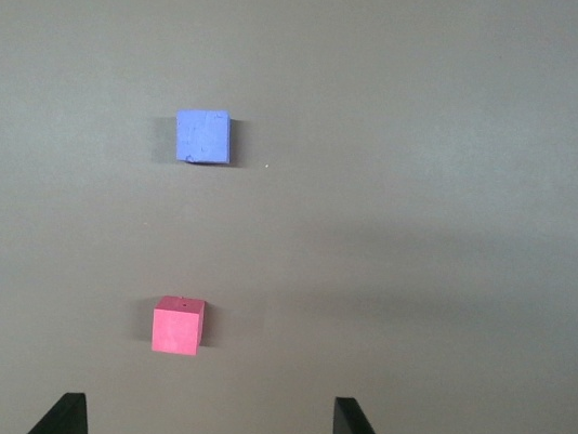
Range to the block located at 204,130?

The depth is 50.0 centimetres.

Determine whether the block located at 204,130 is narrower than 10 centimetres. Yes or no?

Yes

